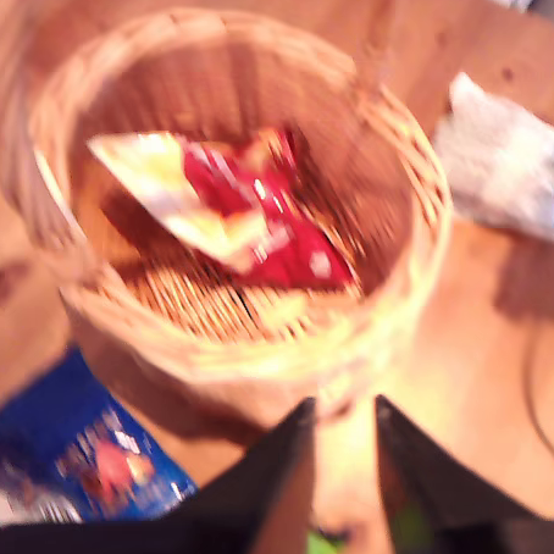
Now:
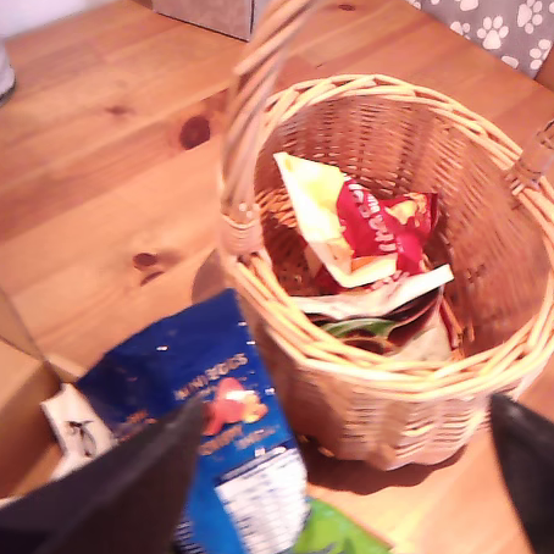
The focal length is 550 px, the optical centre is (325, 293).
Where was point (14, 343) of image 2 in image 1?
out of view
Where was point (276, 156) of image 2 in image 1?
[91, 145]
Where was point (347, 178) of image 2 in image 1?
[183, 140]
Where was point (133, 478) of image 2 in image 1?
on the gripper
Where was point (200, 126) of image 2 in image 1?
hidden
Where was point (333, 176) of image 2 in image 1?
[167, 142]
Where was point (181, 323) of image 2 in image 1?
[31, 392]
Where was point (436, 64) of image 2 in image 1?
out of view
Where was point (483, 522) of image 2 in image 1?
hidden
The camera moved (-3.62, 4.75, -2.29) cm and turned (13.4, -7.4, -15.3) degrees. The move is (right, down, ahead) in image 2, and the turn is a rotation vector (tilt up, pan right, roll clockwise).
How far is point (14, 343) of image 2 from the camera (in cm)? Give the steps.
Match in image 1: out of view, so can't triangulate
Depth ≈ 28.3 cm
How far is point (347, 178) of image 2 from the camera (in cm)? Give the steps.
Match in image 1: (183, 140)
Lens distortion: small
Corrected for the turn = (183, 140) rotated by (-13.4, 7.4, 15.3) degrees = (286, 252)
Shift in y = 252 - 178 = 74 px
Pixels from centre = 252 - 293 = -41 px
Depth = (focal length · move down - pixels from centre · move ahead) / shift = (550 · 4.75 - (-41) · (-2.29)) / 74 = (2612.5 - 93.89) / 74 = 2518.61 / 74 = 34.0 cm
